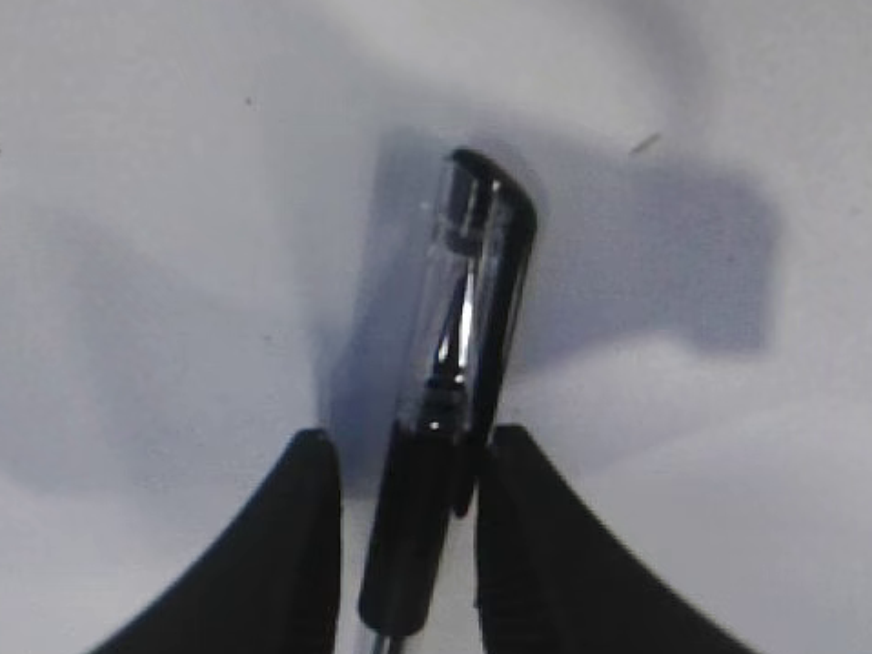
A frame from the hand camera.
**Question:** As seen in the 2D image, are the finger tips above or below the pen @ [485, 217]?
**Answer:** below

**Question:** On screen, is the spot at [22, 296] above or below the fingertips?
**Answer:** above

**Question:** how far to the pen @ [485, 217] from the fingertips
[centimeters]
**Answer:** 3.6 centimeters

